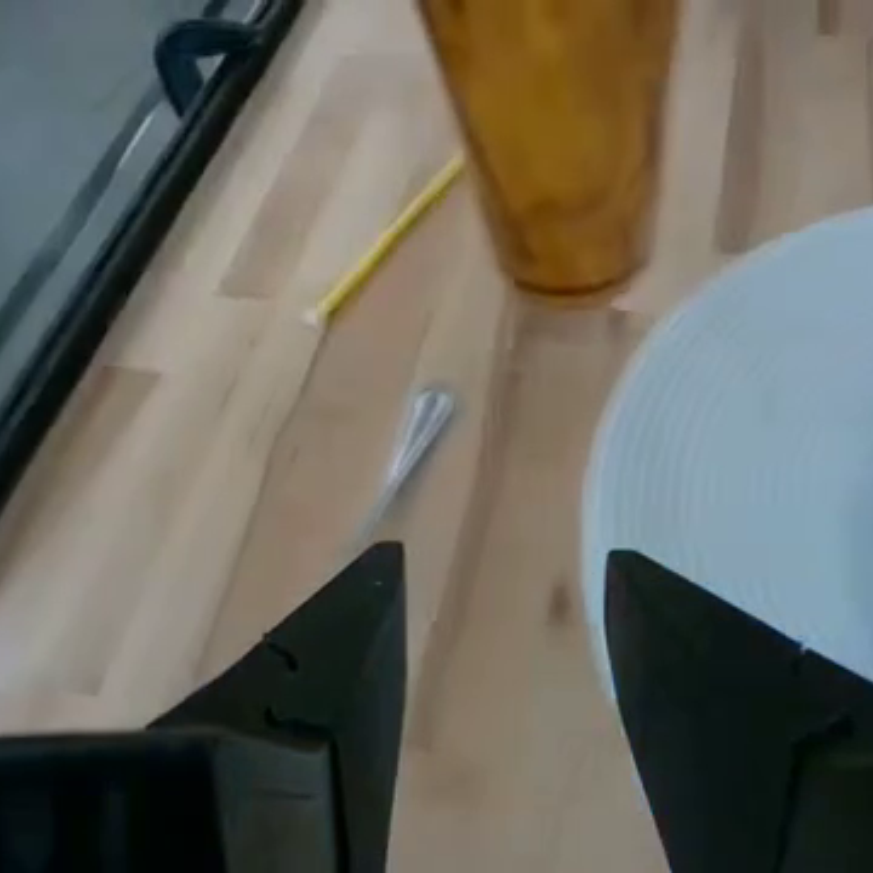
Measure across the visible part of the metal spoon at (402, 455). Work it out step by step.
Real size ≈ 8.0 cm
Edge pixels: (358, 530), (443, 389)
Size in pixels = √((443 − 358)² + (530 − 389)²) = 165 px
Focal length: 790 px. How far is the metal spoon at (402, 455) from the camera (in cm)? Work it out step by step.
Distance = focal length × real size / size in pixels = 790 × 8.0 / 165 = 38.3 cm
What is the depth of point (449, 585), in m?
0.33
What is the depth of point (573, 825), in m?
0.27
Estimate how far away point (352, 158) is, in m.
0.48
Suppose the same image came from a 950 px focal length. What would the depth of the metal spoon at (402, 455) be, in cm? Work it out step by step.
Distance = focal length × real size / size in pixels = 950 × 8.0 / 165 = 46.1 cm
